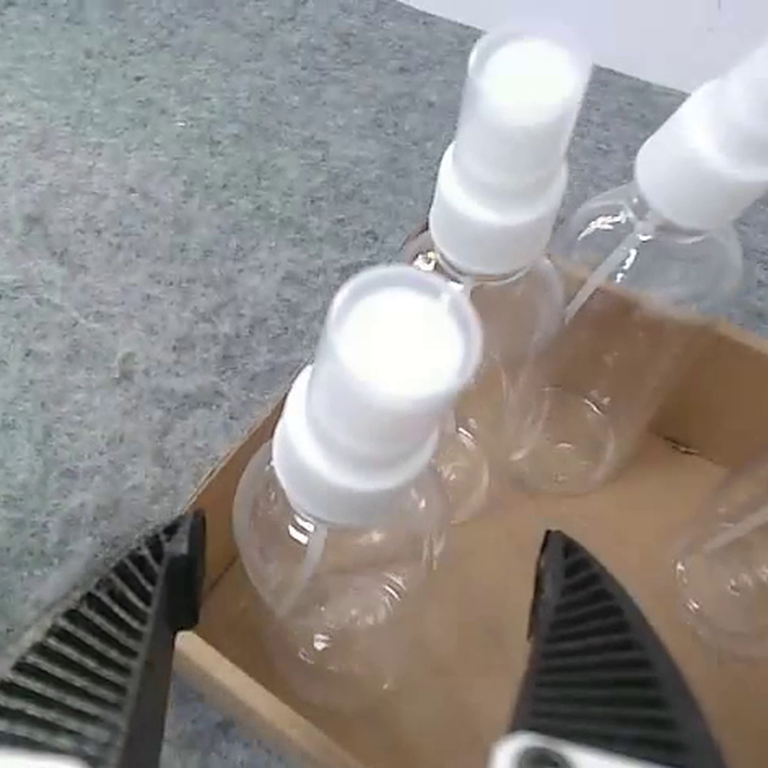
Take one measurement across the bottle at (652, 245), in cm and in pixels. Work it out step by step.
Actual size: about 4.2 cm
Edges: (588, 203), (732, 297)
Apparent size = sqrt((732 - 588)^2 + (297 - 203)^2) = 172 px
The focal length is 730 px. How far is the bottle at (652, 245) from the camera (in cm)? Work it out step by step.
Depth = focal length * actual size / apparent size = 730 * 4.2 / 172 = 17.8 cm
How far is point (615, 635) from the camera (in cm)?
9.5
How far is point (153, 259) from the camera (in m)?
0.309
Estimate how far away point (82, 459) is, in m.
0.257
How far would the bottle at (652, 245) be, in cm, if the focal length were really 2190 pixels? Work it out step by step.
Depth = focal length * actual size / apparent size = 2190 * 4.2 / 172 = 53.5 cm
